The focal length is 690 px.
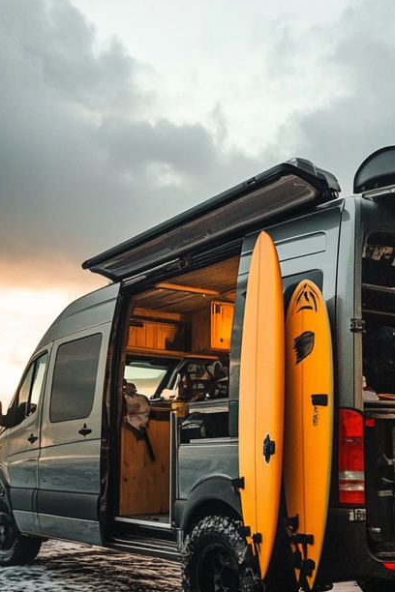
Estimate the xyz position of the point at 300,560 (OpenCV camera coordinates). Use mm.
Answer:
(588, 1501, 3693)

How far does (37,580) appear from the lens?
660 cm

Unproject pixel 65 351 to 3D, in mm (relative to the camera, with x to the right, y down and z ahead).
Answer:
(-1305, 568, 6859)

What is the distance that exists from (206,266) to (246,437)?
1782 millimetres

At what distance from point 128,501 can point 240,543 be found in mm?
2526

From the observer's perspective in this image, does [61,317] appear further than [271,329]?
Yes

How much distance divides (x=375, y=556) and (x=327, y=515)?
347 mm

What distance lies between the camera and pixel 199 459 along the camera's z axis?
467cm

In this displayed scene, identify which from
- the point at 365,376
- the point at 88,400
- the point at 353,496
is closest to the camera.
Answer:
the point at 353,496

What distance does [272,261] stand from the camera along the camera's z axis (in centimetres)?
434

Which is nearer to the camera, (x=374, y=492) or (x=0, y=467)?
(x=374, y=492)

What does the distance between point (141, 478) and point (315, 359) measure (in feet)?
10.5

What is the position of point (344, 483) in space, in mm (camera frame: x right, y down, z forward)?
(822, 1042, 3689)

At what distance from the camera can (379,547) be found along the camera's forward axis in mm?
3703

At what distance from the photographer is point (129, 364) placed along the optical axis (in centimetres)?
720

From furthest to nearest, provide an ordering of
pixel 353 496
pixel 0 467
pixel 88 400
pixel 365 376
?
pixel 0 467, pixel 88 400, pixel 365 376, pixel 353 496

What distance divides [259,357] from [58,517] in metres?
3.27

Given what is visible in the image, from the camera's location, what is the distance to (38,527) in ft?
22.1

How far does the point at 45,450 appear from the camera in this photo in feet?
22.3

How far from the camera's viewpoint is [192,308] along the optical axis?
779 cm

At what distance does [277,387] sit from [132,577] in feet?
12.9

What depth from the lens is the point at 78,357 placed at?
656cm
